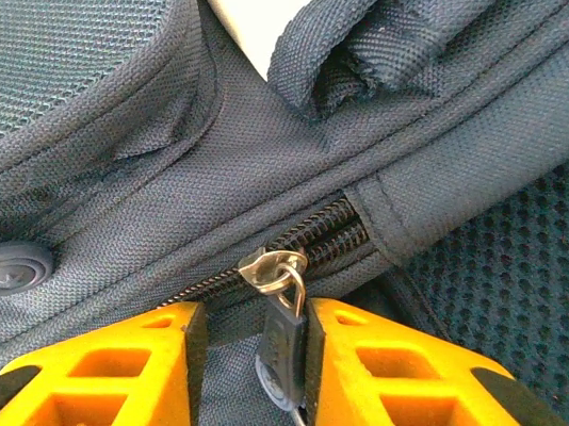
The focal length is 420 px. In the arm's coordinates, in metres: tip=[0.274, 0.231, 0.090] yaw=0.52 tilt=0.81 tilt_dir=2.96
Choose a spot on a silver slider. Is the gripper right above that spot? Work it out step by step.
Silver slider: pixel (271, 269)
Spot straight below the gripper: (260, 327)
Gap right in the image ≈ 0.006 m
Gap up in the image ≈ 0.015 m
Image right, in the arm's axes = (cos(yaw), sin(yaw)) = (cos(0.52), sin(0.52)) = (0.868, 0.497)
Image up, in the arm's axes = (-sin(yaw), cos(yaw)) = (-0.497, 0.868)
Move = gap right · image right + gap up · image up = 0.006 · (0.868, 0.497) + 0.015 · (-0.497, 0.868) = (-0.002, 0.016) m
Target = tip + move = (0.274, 0.231) + (-0.002, 0.016) = (0.272, 0.247) m
Distance to move = √((-0.002)² + 0.016²) = 0.016 m
Lined up (within 0.02 m)? 0.016 < 0.02, so yes
